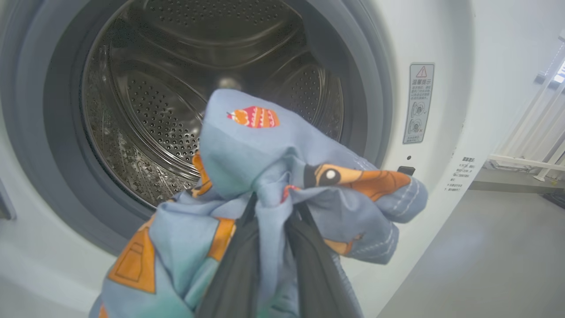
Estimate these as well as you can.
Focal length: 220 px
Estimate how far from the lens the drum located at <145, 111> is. 19.6 inches
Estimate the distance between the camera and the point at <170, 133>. 20.9 inches
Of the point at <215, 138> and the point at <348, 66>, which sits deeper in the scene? The point at <348, 66>
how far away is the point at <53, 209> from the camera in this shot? 7.1 inches
